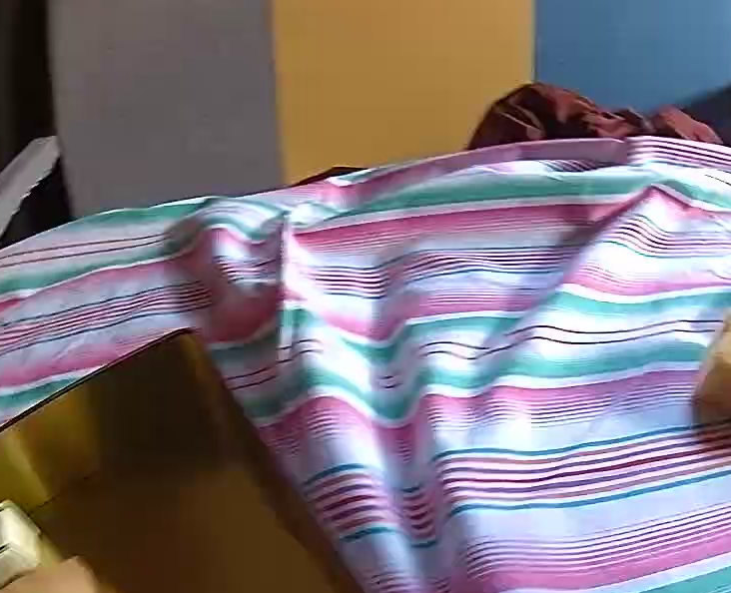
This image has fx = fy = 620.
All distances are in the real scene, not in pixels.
> How far off is pixel (x=578, y=32) from pixel (x=572, y=21)? Roughly is fine.
2 centimeters
> Compute the depth of pixel (x=36, y=459) in camera coordinates.
1: 27 centimeters 2: 48 centimeters
1
> Which one's further back, pixel (x=572, y=21) or pixel (x=71, y=462)?
1: pixel (x=71, y=462) 2: pixel (x=572, y=21)
2
> Does pixel (x=549, y=46) sit beyond the 50 centimeters mark from the camera?
1: Yes 2: No
1
> Which of pixel (x=501, y=258) and pixel (x=578, y=32) is at the front, depth-wise?
1: pixel (x=578, y=32) 2: pixel (x=501, y=258)
2
> Does the gap between the lens and pixel (x=309, y=160) exceed 52 centimeters?
1: No 2: Yes
2
